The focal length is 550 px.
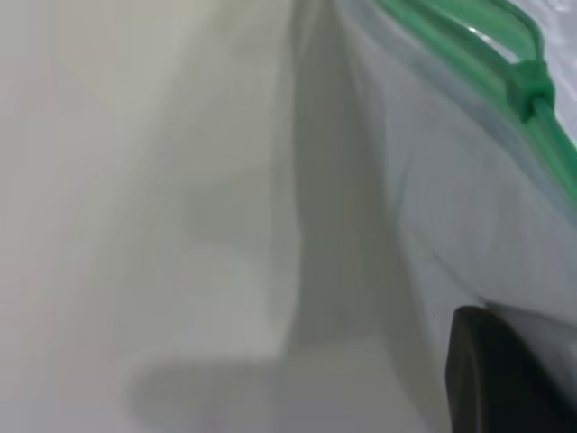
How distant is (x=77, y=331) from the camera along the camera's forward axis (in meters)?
0.245

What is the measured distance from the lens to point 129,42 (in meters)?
0.283

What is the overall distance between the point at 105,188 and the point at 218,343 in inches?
3.59

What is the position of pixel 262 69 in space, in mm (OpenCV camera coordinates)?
(-16, -80, 287)

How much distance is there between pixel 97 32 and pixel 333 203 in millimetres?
148

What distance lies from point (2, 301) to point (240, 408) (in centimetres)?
11.4

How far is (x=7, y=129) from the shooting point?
26.4cm

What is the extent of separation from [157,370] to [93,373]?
0.027 metres

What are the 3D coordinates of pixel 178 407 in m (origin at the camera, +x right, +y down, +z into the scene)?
(-0.050, 0.079, 0.239)

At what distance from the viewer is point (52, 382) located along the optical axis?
23.9 centimetres

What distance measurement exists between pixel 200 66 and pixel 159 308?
0.409ft

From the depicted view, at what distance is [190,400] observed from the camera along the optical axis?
0.240 metres

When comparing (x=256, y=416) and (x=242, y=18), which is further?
(x=242, y=18)

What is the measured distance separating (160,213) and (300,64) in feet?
0.349

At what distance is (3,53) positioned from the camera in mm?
273

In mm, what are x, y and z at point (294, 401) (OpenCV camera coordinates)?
(0, 76, 235)

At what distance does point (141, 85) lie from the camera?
0.278 metres

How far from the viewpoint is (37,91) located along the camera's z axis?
271mm

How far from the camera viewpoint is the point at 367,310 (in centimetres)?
25.4
